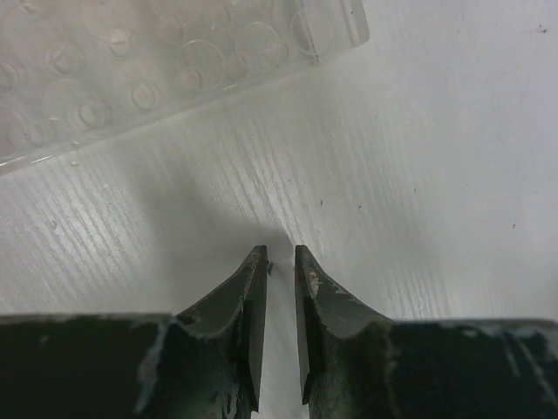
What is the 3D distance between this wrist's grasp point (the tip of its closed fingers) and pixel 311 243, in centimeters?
1.8

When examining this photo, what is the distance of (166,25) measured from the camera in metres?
0.12

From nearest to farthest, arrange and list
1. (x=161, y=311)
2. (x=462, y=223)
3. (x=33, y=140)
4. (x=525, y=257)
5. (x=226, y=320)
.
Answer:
(x=226, y=320) → (x=33, y=140) → (x=161, y=311) → (x=462, y=223) → (x=525, y=257)

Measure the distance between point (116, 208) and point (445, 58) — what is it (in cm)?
16.6

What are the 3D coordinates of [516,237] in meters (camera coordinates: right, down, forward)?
(0.141, 0.018, 0.204)

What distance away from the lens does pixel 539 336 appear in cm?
3.3

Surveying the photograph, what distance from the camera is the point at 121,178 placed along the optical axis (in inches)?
5.06

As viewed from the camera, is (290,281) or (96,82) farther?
(290,281)

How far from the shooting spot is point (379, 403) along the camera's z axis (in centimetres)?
3.3

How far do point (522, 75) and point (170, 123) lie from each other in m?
0.19

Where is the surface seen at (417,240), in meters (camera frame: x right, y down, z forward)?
(0.070, 0.017, 0.179)

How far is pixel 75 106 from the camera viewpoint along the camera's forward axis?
0.12m

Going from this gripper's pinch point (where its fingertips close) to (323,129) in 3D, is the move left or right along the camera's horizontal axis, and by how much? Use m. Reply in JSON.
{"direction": "right", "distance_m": 0.020}

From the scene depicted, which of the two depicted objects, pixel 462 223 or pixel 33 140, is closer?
pixel 33 140

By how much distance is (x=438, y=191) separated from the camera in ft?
0.59

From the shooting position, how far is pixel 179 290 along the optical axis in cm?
14.2

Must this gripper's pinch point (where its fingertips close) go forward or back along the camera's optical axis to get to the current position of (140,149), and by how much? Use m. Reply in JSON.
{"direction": "back", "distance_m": 0.020}

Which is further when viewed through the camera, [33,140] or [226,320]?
[33,140]

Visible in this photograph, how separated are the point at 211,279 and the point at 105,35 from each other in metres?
0.10

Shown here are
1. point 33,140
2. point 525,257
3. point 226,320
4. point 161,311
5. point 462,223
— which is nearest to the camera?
point 226,320

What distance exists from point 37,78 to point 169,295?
9.2 cm

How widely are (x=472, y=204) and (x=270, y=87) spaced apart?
0.424ft

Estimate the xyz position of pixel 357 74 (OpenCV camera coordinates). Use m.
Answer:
(0.033, -0.061, 0.153)

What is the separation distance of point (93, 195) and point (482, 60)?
0.20m

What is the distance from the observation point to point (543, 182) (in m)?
0.20

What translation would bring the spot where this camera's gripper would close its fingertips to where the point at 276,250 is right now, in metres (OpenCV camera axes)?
(-0.001, 0.000, 0.005)

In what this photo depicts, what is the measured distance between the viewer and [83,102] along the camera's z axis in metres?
0.12
